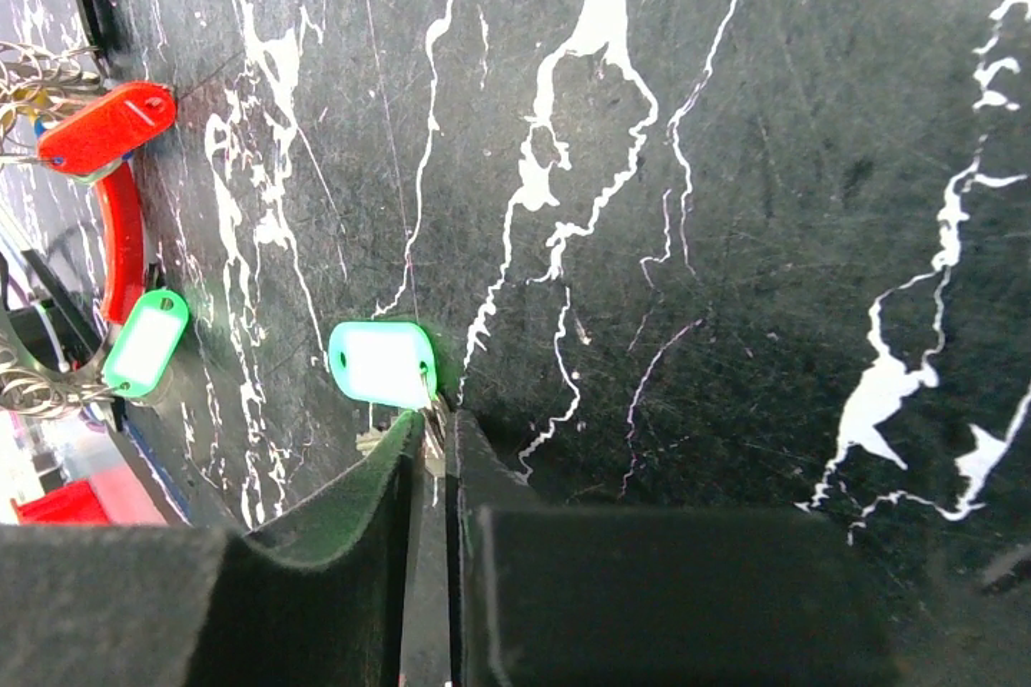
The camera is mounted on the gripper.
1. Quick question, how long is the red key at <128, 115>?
1.9 inches
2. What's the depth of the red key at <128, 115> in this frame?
8.3 inches
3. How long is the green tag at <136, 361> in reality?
2.0 inches
